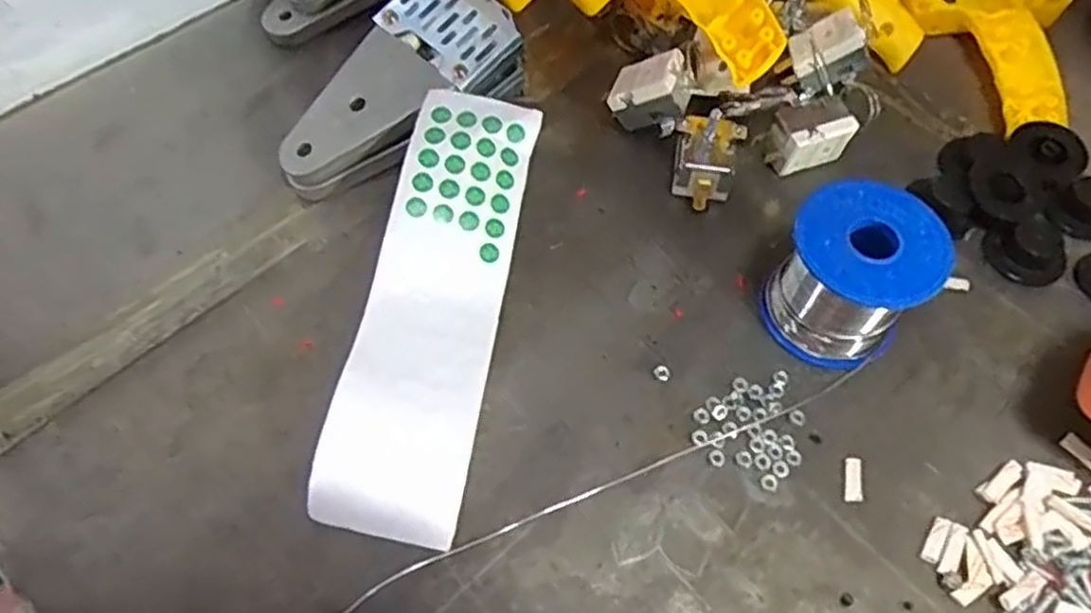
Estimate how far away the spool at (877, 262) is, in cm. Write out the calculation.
Opposite edges: (767, 331), (935, 212)
Real size ≈ 9.3 cm
Size in the image = sqrt((935 - 767)^2 + (331 - 212)^2) = 206 px
Focal length ≈ 720 px
Depth = focal length * real size / size in the image = 720 * 9.3 / 206 = 32.5 cm
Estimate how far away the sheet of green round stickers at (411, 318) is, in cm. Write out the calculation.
Opposite edges: (469, 95), (376, 536)
Real size ≈ 20.8 cm
Size in the image = sqrt((469 - 376)^2 + (536 - 95)^2) = 451 px
Depth = focal length * real size / size in the image = 720 * 20.8 / 451 = 33.2 cm
